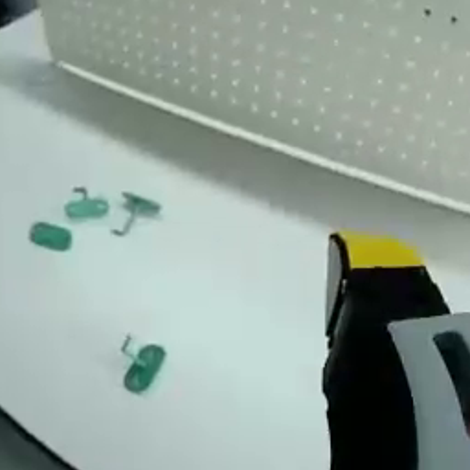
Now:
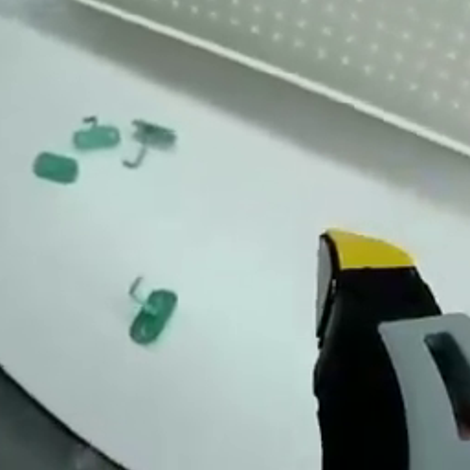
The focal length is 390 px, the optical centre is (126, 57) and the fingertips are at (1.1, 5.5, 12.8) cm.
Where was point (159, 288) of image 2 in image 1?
[149, 344]
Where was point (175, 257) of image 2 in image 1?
[162, 316]
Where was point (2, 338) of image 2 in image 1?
out of view
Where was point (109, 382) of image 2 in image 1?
[105, 426]
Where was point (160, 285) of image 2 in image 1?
[150, 341]
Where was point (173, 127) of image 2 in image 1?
[158, 198]
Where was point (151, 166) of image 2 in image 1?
[138, 234]
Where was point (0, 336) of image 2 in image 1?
out of view
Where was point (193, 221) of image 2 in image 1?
[179, 283]
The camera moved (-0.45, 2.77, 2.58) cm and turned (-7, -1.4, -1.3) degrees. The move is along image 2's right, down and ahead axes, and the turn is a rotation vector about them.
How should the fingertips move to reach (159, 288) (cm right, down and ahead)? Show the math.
In image 1: (149, 344)
Lens distortion: too large to triangulate
Estimated depth ≈ 24.3 cm
Right of the camera ≈ 2.4 cm
Down from the camera ≈ 16.5 cm
From the fingertips = (right, down, depth) - fingertips = (2.4, 16.5, 24.3) - (1.1, 5.5, 12.8) = (1.3, 11.0, 11.5) cm
Would closing now pinch that exact spot? no
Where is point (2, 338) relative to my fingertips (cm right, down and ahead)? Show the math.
In image 1: out of view, so can't triangulate
Estimated depth ≈ 21.5 cm
Right of the camera ≈ -8.8 cm
Down from the camera ≈ 20.1 cm
From the fingertips = (right, down, depth) - fingertips = (-8.8, 20.1, 21.5) - (1.1, 5.5, 12.8) = (-9.9, 14.6, 8.7) cm
Would closing now pinch that exact spot? no
